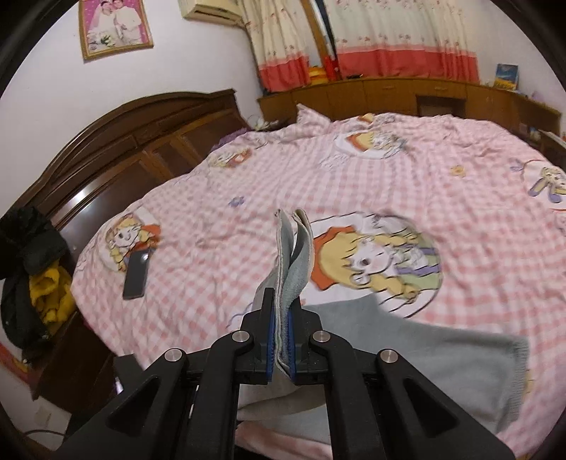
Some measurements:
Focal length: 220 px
the surface at <400, 296> distance from viewpoint (cm) = 29.8
the surface at <386, 168> range from camera (cm) = 57.7
greater camera distance (the dark phone located at <136, 278>, the surface at <410, 73>) = surface at <410, 73>
the surface at <126, 243> camera depth (cm) = 56.4
camera proximity the surface at <198, 206> vs the surface at <225, 262> = surface at <225, 262>
